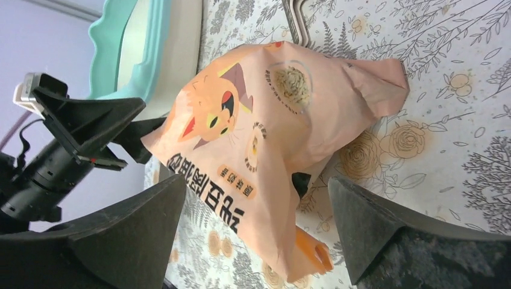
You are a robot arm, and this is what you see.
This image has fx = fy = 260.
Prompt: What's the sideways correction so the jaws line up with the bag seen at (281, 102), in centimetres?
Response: Around 2 cm to the right.

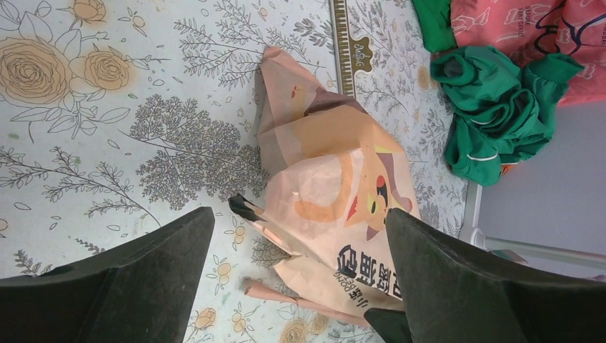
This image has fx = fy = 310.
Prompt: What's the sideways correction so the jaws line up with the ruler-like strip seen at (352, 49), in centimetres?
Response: Around 6 cm to the right.

